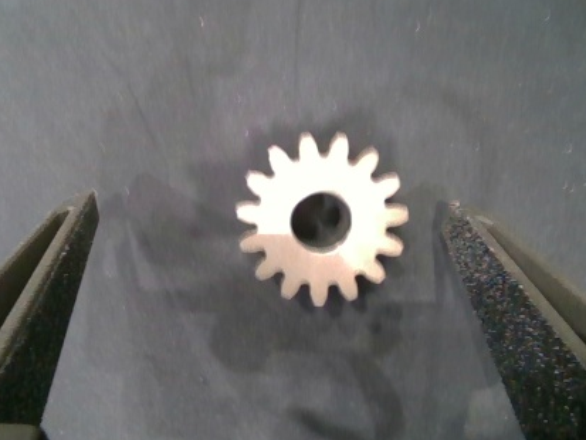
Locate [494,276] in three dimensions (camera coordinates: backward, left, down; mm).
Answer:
(-105, -43, 12)

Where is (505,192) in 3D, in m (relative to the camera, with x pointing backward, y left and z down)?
(-0.146, -0.062, -0.008)

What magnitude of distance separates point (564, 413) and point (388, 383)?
7.1 centimetres

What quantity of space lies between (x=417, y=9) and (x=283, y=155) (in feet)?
0.20

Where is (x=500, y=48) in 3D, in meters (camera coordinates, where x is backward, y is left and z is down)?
(-0.141, -0.059, -0.049)

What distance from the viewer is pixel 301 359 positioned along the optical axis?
0.15 m

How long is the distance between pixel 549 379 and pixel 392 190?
5.2 cm

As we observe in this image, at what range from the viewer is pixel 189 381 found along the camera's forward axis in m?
0.15

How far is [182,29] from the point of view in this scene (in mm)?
134

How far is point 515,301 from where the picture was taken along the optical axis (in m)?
0.10

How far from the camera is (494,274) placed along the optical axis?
0.10m

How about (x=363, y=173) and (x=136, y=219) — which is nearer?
(x=363, y=173)

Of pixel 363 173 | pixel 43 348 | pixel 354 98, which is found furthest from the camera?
pixel 354 98

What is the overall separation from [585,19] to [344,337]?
0.12 meters

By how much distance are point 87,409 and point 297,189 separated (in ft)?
0.34

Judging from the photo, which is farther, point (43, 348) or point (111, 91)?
point (111, 91)

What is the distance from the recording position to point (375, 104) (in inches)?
5.53

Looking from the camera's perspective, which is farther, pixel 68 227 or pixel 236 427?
pixel 236 427

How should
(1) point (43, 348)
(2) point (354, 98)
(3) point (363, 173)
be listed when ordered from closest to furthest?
(1) point (43, 348)
(3) point (363, 173)
(2) point (354, 98)

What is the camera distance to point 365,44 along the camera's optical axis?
13.8 centimetres

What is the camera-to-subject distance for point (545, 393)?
0.293ft

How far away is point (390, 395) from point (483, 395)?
28 millimetres

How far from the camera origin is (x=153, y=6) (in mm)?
133
